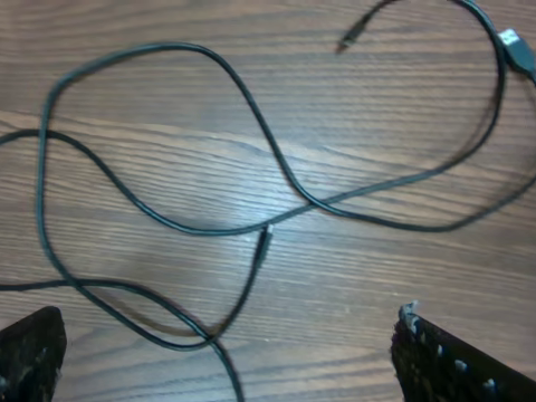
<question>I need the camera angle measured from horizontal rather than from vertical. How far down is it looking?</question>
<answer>79 deg</answer>
